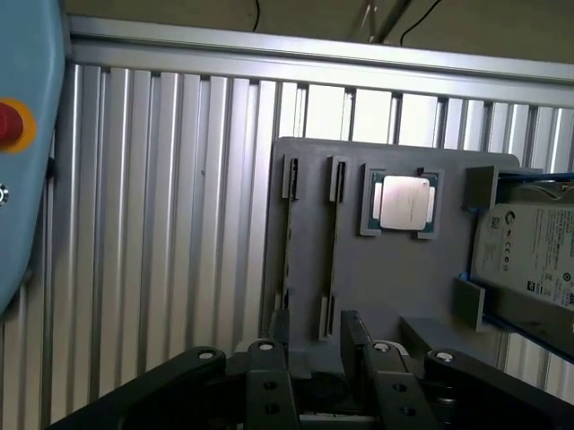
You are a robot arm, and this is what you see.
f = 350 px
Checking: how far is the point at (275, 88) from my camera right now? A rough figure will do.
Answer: The point at (275, 88) sits about 29 centimetres away.
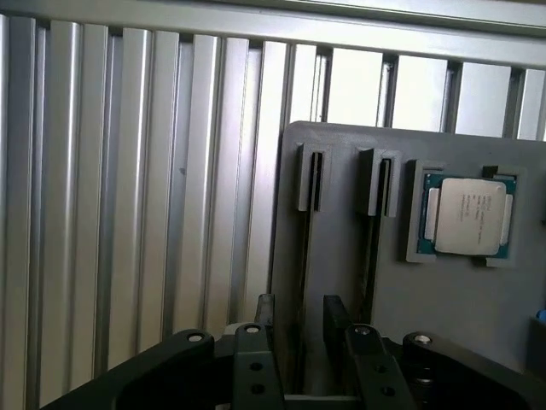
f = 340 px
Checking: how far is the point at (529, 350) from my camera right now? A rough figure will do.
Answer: The point at (529, 350) sits about 21 centimetres away.
